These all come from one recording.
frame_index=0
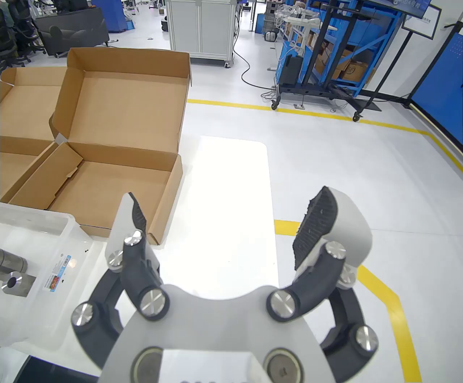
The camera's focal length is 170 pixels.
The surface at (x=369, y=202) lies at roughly 120 centimetres from the camera.
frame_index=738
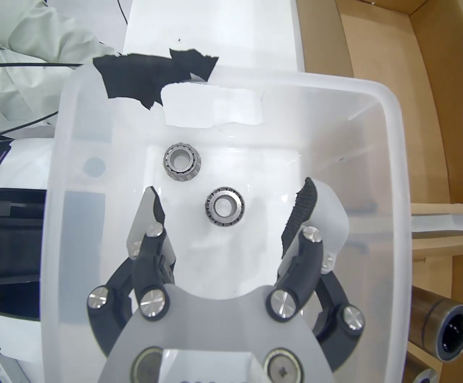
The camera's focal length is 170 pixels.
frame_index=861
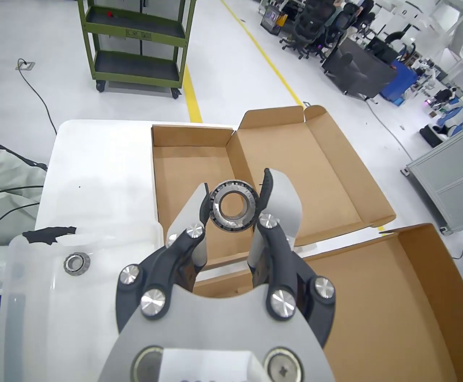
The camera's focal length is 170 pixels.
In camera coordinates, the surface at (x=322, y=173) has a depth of 40 centimetres.
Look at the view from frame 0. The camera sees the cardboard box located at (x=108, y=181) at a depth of 45 centimetres.
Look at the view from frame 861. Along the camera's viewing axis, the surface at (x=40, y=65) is 126 centimetres out.
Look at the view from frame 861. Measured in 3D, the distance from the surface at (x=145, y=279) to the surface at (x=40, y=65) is 213 centimetres.
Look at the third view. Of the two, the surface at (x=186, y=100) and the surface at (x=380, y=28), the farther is the surface at (x=380, y=28).
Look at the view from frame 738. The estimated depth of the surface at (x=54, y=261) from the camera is 8 centimetres.
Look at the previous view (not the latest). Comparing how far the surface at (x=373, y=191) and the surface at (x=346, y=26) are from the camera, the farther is the surface at (x=346, y=26).
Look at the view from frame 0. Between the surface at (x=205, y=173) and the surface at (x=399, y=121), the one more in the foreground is the surface at (x=205, y=173).
